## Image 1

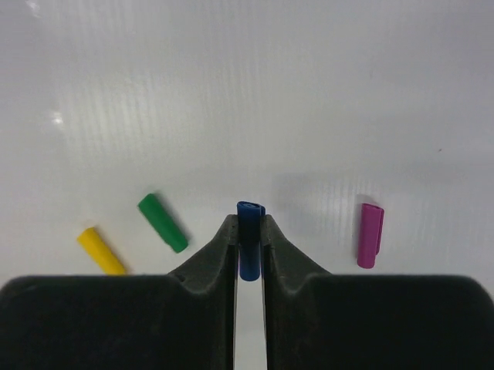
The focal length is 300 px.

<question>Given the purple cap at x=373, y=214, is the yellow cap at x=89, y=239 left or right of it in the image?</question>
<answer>left</answer>
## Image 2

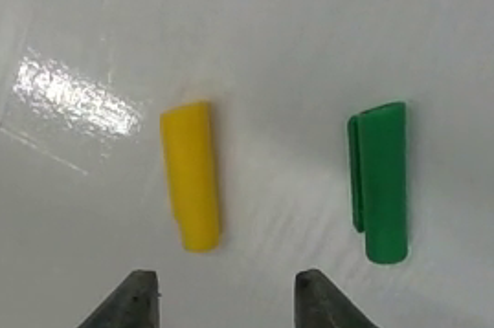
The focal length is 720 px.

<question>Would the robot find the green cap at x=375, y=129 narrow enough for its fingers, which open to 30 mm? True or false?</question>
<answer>true</answer>
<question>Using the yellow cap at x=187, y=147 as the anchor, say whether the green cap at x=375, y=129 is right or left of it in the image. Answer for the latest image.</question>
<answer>right</answer>
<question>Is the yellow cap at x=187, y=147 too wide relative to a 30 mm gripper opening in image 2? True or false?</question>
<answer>false</answer>
